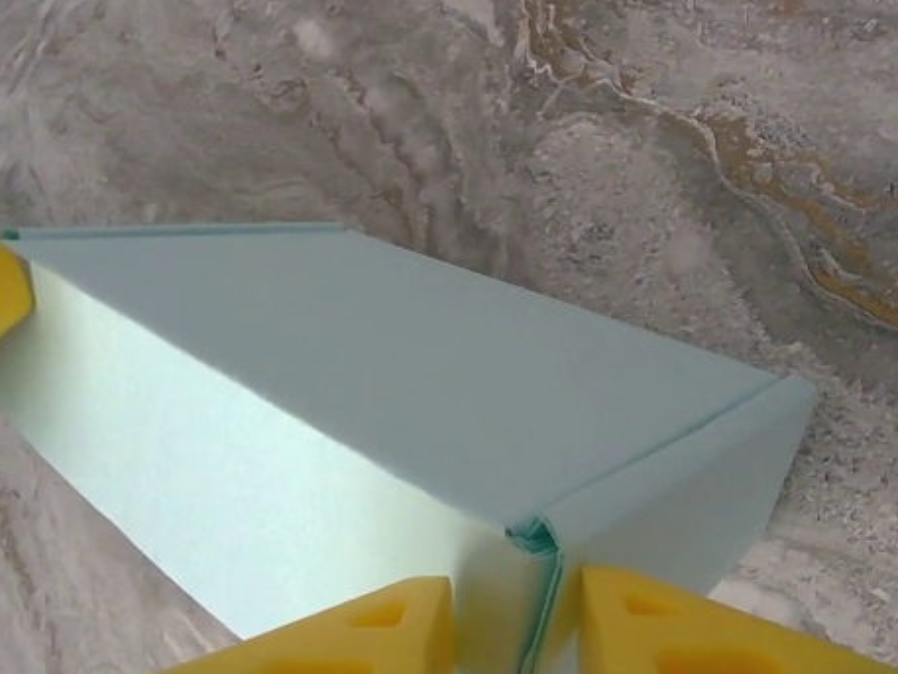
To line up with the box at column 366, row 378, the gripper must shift left.
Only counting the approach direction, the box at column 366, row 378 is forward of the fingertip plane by 42 millimeters.
